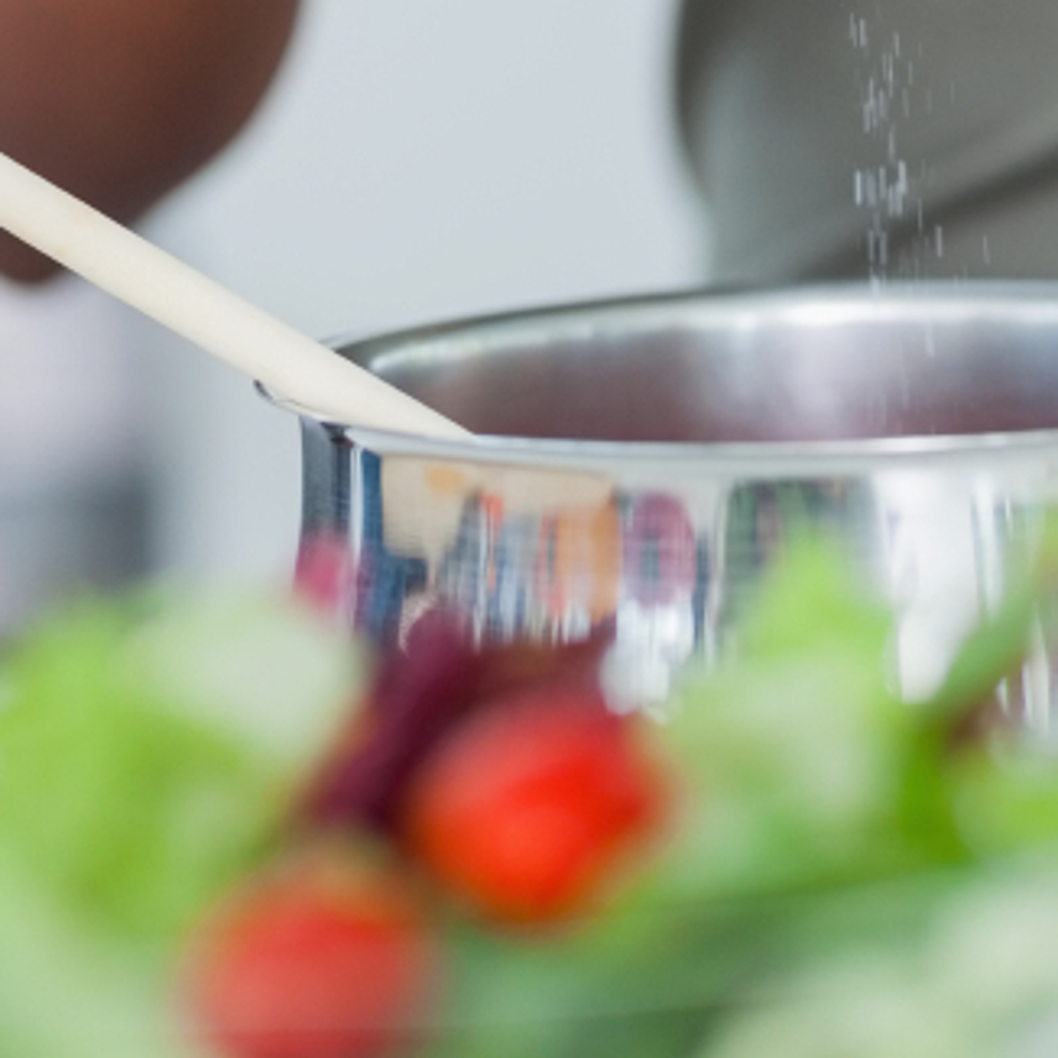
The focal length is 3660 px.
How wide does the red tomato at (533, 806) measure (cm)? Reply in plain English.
Probably around 2.7 centimeters.
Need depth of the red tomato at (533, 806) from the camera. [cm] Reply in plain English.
The red tomato at (533, 806) sits about 40.2 centimeters away.
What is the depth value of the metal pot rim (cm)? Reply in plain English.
Somewhere near 54.5 centimeters.
